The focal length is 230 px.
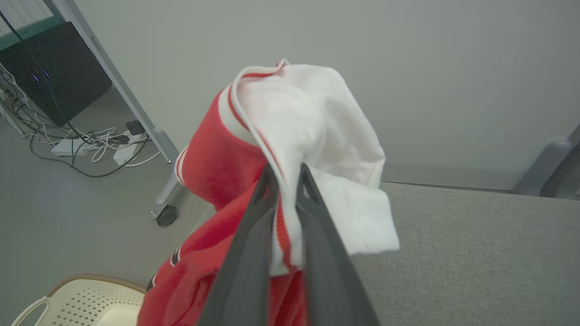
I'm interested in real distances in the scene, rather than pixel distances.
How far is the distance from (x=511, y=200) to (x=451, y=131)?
0.247m

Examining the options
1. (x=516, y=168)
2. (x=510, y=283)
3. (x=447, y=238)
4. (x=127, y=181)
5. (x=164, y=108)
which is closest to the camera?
(x=510, y=283)

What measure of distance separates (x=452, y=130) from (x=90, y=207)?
112.5 centimetres

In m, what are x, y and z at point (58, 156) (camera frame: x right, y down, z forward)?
(-1.200, -0.033, 1.137)

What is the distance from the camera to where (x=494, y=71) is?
35.6cm

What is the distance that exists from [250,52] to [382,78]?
0.878ft

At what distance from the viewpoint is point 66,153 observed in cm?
115.5

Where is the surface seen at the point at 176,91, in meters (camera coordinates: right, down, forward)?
(-0.301, -0.189, 0.598)

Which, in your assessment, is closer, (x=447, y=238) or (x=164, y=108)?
(x=447, y=238)

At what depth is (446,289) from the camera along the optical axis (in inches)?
7.55

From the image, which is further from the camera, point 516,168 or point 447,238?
point 516,168

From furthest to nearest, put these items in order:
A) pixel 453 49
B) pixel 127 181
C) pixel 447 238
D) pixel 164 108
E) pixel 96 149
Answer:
pixel 96 149 > pixel 127 181 > pixel 164 108 > pixel 453 49 > pixel 447 238

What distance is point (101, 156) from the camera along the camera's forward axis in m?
1.102

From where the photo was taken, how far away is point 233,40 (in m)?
0.452

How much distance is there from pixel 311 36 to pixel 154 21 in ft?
1.124

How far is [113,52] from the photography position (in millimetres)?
547

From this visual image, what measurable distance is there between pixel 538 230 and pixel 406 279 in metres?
0.146

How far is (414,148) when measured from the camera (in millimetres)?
509

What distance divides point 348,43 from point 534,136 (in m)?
0.397

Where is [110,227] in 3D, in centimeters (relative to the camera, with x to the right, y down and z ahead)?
(-57.7, 20.8, 72.6)

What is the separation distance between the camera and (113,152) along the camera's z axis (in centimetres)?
110.2

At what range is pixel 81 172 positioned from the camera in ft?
3.320

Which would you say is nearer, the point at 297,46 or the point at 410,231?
the point at 410,231
